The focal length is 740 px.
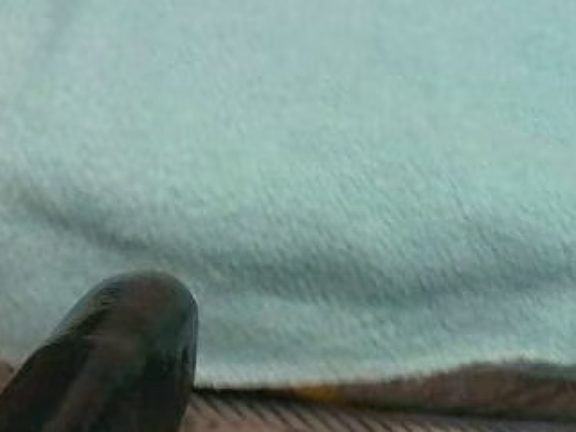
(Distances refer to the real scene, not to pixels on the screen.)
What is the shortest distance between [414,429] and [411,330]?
45 mm

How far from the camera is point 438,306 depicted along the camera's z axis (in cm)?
18.7

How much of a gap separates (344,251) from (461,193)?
0.037 m

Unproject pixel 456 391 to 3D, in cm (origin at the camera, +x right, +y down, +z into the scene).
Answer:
(5.0, 5.3, 21.4)

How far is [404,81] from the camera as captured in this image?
222mm

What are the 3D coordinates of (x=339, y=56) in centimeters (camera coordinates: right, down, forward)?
(1.6, -4.7, 22.5)

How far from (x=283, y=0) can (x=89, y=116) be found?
0.078 metres

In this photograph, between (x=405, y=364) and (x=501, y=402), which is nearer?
(x=405, y=364)

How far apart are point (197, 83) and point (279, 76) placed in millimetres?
24

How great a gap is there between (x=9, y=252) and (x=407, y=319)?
0.315ft

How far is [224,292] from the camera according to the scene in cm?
18.3

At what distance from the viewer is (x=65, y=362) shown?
0.073 metres

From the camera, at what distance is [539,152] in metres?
0.212

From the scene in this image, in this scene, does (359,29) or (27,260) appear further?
(359,29)

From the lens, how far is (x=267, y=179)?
190 mm

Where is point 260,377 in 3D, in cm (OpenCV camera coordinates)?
(-0.7, 4.1, 18.6)

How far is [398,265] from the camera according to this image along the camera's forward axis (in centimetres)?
18.6

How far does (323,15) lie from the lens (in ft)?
0.778

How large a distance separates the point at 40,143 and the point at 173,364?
4.38 inches

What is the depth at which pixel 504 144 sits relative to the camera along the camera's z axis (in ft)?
0.693
